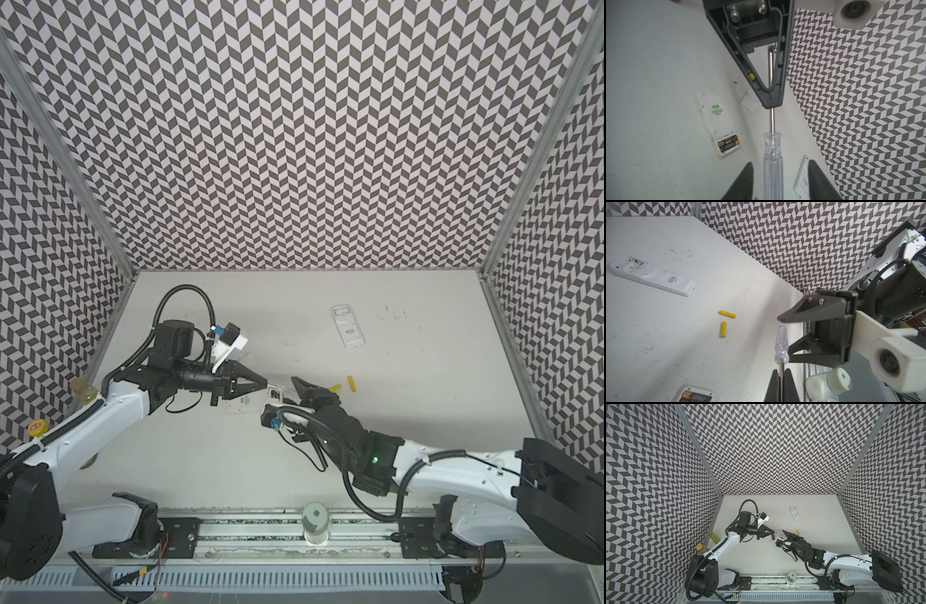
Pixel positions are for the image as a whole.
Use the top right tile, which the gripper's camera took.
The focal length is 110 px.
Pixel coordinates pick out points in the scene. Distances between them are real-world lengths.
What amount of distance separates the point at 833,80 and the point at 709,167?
567mm

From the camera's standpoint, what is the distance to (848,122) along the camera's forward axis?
0.515 m

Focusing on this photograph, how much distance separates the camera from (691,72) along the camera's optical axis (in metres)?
0.266

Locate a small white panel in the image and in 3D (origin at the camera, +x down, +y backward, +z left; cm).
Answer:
[750,103], at (0.0, -36.1, 8.3)

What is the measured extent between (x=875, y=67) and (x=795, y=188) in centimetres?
51.5

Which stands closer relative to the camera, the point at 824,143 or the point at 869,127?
the point at 869,127

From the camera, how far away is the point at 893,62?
41.4cm

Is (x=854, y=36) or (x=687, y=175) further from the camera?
(x=854, y=36)

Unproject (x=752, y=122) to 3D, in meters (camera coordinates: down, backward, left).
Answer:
(0.051, -0.334, 0.070)

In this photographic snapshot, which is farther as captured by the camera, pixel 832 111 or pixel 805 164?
pixel 832 111

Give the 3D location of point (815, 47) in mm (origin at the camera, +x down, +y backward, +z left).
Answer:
(-278, -582, -204)

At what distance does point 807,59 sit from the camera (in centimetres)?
60.6

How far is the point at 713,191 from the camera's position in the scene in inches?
7.79

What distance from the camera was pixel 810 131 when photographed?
2.002ft

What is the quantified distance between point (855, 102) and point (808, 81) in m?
0.231

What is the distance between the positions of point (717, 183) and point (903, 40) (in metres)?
0.685

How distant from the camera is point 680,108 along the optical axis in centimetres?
21.8

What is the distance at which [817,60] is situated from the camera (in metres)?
0.578
